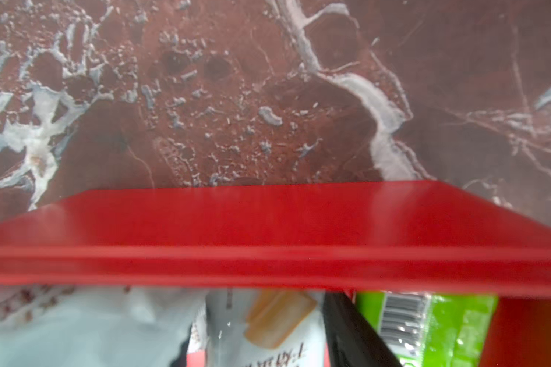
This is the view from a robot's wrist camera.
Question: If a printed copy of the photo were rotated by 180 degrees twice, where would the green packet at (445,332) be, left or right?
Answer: right

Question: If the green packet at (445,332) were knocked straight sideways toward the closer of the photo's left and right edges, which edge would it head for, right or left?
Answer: right

